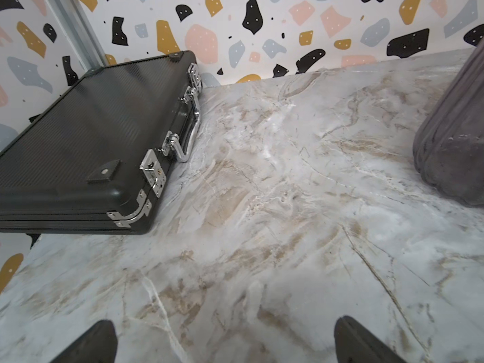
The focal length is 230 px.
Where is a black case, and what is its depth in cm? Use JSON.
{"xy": [77, 177], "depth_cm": 21.1}
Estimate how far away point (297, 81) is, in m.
0.368
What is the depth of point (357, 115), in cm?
28.7
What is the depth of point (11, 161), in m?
0.254
